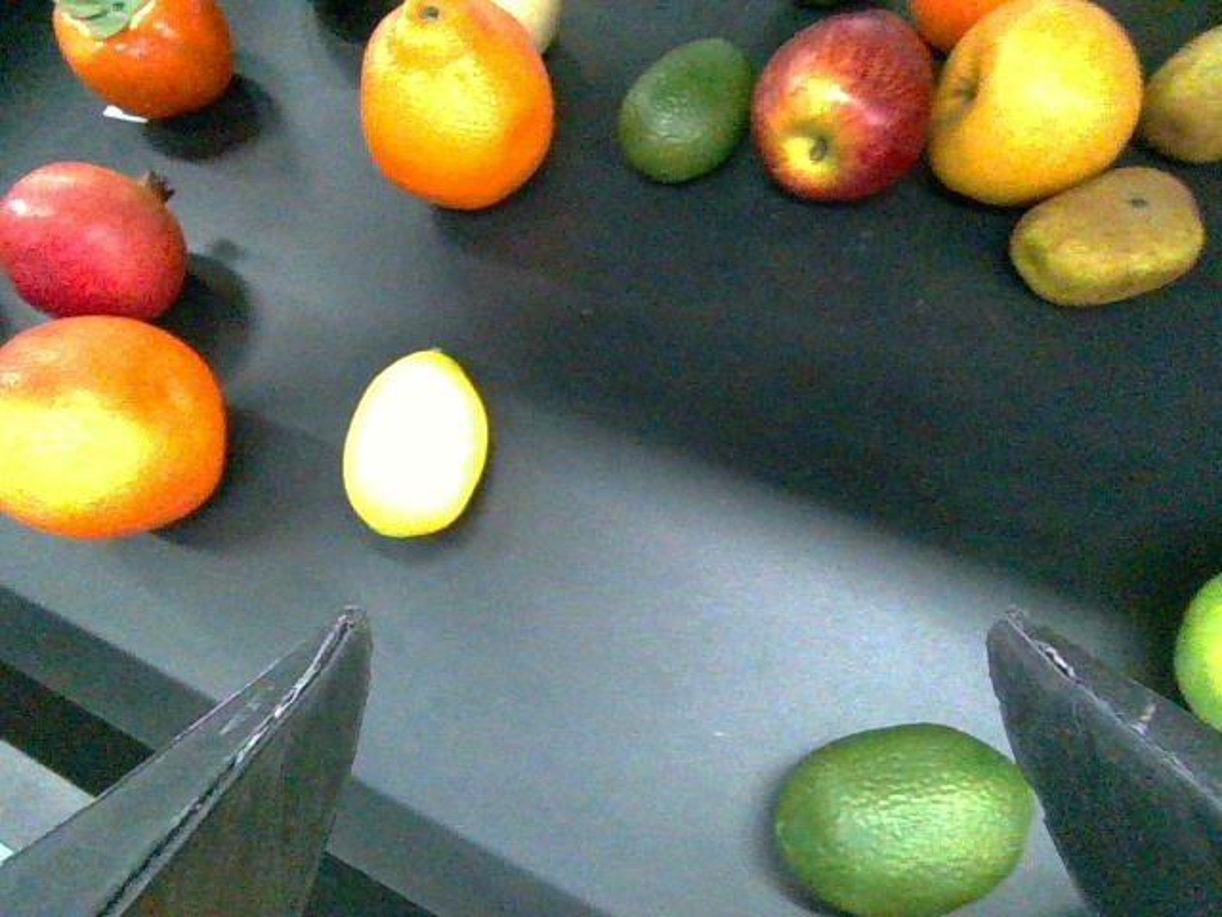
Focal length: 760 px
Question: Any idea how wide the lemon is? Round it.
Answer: about 0.06m

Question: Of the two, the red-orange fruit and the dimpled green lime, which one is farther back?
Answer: the red-orange fruit

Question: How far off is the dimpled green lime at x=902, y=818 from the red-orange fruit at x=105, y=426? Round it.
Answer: about 0.31m

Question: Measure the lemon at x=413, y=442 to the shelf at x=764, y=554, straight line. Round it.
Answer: about 0.15m

